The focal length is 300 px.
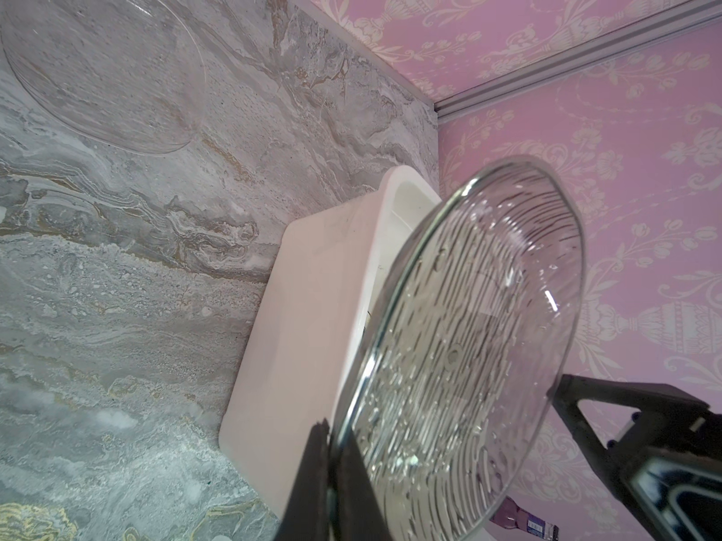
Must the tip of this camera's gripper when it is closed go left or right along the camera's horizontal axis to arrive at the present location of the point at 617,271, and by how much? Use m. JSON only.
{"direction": "right", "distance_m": 0.482}

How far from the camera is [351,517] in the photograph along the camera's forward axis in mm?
61

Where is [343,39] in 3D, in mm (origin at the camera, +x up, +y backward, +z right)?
(358, -497, -32)

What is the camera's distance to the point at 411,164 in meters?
0.658

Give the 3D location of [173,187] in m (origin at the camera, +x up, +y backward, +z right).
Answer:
(0.079, -0.290, -0.191)

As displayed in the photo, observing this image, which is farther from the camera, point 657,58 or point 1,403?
point 657,58

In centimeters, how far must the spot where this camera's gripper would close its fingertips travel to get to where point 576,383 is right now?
14.1

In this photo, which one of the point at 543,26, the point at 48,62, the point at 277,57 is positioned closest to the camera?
the point at 48,62

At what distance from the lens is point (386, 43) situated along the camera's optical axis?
56.9 centimetres

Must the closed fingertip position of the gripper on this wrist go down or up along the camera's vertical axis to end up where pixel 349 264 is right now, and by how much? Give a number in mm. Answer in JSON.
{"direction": "up", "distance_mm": 54}

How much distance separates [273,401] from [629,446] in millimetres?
243

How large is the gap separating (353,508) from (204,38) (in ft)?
1.373

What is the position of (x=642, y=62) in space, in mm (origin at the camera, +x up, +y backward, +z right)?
(346, -582, 497)

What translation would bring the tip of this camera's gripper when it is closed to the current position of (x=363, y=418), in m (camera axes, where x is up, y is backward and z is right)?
(0.001, -0.011, 0.009)

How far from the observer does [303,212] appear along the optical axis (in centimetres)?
42.3

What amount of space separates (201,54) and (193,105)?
0.186 feet

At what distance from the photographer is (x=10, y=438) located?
0.661ft

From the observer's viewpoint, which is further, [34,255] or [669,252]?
[669,252]

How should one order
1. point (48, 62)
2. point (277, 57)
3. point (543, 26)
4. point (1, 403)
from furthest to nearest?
1. point (543, 26)
2. point (277, 57)
3. point (48, 62)
4. point (1, 403)

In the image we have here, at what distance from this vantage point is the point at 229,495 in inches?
13.04

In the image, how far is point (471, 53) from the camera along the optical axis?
2.018ft

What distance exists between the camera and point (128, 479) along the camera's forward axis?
25.8cm

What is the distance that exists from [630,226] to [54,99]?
0.827 m

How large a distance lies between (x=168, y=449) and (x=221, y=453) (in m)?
0.058

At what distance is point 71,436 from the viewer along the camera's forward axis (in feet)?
0.747

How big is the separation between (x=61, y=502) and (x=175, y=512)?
9.9 centimetres

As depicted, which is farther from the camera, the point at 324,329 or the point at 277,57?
the point at 277,57
